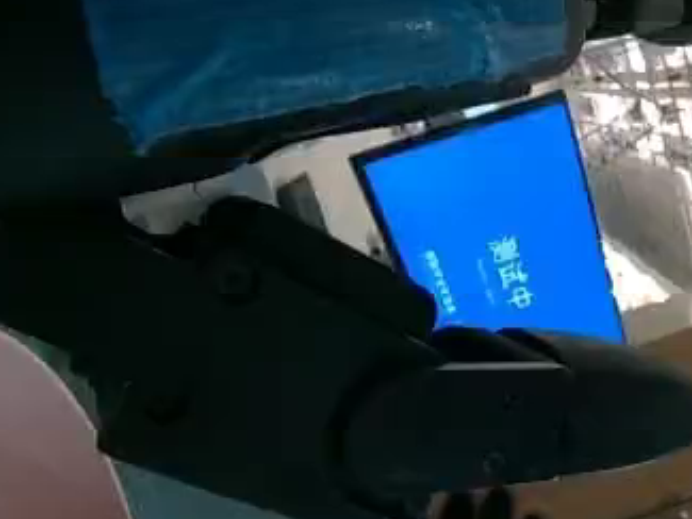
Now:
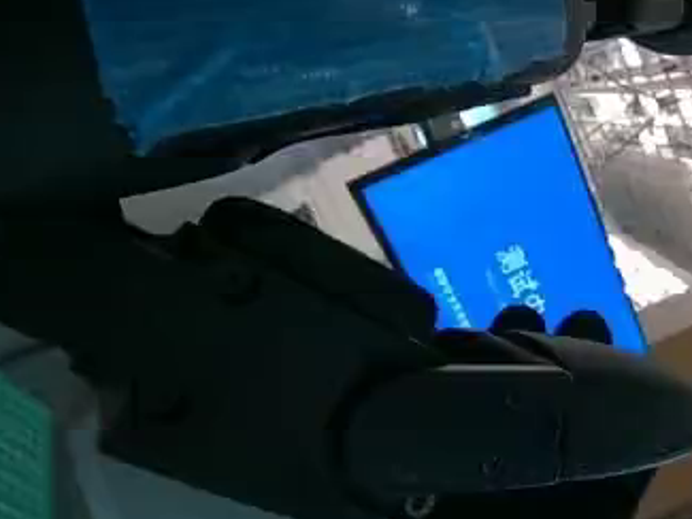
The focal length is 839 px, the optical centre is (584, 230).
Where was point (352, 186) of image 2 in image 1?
[354, 160]
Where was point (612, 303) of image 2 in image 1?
[601, 306]
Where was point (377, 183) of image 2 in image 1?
[379, 161]
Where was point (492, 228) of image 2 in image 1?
[489, 218]
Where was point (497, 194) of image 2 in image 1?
[496, 185]
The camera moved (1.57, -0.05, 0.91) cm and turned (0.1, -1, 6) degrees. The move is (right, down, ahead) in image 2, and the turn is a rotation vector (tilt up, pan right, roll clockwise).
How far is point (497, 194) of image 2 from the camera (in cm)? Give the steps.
In image 1: (496, 185)
Lens distortion: small
Corrected for the turn = (496, 185) rotated by (-0.1, 1, -6) degrees = (507, 195)
Disparity in x = 507 - 497 = 10 px
Pixels from centre = 507 - 584 = -77 px
Depth = (focal length · move right - pixels from centre · move ahead) / disparity = (839 · 1.57 - (-77) · 0.91) / 10 = (1317.23 - (-70.07)) / 10 = 1387.3 / 10 = 138.7 cm
